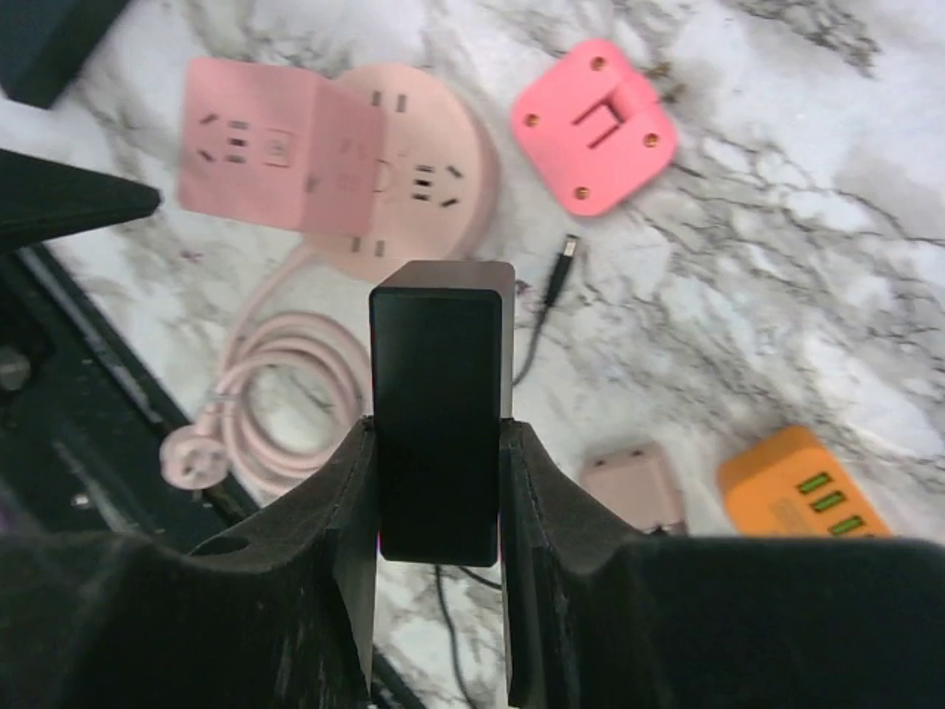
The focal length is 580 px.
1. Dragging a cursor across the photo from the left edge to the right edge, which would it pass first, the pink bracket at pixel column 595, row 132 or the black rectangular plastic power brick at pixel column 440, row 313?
the black rectangular plastic power brick
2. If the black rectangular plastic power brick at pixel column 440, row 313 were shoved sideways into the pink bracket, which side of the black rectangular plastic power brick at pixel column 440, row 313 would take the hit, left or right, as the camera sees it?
right
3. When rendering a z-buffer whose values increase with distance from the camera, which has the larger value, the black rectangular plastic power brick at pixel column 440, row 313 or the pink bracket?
the pink bracket
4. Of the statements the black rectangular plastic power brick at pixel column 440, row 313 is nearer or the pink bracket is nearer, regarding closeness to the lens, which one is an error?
the pink bracket is nearer
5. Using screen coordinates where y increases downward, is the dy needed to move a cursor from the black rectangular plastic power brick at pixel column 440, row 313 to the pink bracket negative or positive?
negative
